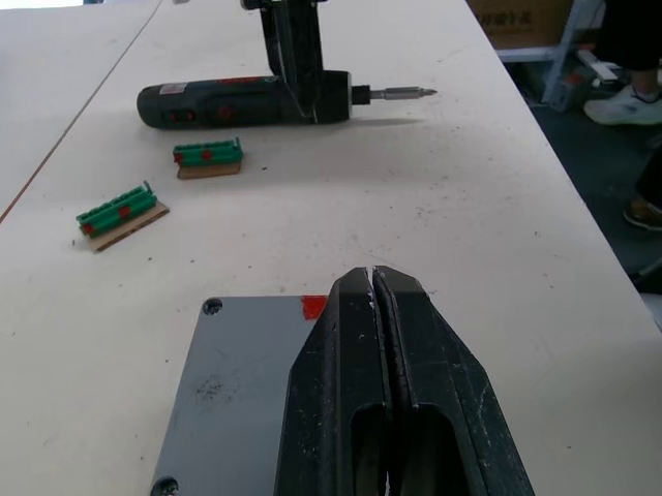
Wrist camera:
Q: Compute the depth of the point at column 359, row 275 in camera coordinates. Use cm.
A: 8.6 cm.
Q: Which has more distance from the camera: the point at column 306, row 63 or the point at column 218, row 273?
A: The point at column 306, row 63.
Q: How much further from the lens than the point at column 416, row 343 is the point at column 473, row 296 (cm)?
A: 13.9 cm.
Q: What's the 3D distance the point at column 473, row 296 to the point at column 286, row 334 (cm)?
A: 10.9 cm.
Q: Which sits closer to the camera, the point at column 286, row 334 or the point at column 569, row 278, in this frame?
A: The point at column 286, row 334.
